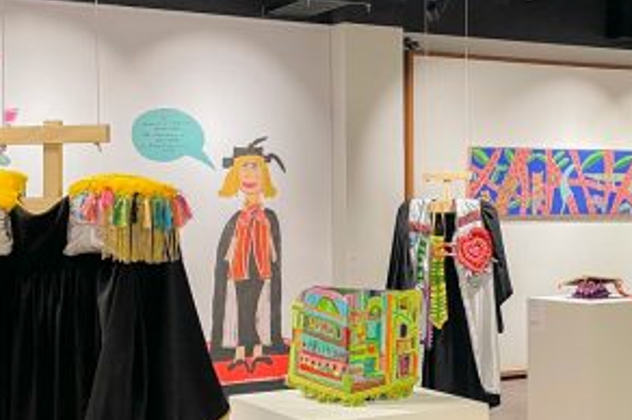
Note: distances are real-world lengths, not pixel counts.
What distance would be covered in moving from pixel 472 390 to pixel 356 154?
290 cm

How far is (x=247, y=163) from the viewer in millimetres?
9815

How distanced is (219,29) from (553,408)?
13.9 ft

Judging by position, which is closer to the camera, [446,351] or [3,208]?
[3,208]

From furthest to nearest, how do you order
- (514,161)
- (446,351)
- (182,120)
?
(514,161) > (182,120) > (446,351)

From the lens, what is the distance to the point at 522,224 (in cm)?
1134

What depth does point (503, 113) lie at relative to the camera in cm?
1122

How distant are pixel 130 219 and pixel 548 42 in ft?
30.5

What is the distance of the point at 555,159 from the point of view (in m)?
11.5

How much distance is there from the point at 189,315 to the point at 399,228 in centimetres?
526

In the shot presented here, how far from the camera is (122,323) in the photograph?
9.47ft

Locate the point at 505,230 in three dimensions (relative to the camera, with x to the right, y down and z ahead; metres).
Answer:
(1.73, 0.19, 11.21)

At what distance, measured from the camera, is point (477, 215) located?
804 cm

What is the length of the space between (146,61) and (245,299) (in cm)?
197

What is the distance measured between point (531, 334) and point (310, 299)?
4102mm

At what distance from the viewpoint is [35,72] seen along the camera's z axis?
29.5 feet

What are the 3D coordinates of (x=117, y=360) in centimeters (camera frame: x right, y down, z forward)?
(-45, 35, 286)

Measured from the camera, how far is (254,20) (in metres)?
9.93

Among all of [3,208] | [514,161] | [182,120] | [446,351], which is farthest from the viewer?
[514,161]

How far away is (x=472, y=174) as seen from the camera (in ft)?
35.9

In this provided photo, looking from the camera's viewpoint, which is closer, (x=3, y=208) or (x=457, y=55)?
(x=3, y=208)

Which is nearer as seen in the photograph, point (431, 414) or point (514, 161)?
point (431, 414)

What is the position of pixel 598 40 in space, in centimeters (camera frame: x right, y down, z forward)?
(274, -164, 1198)
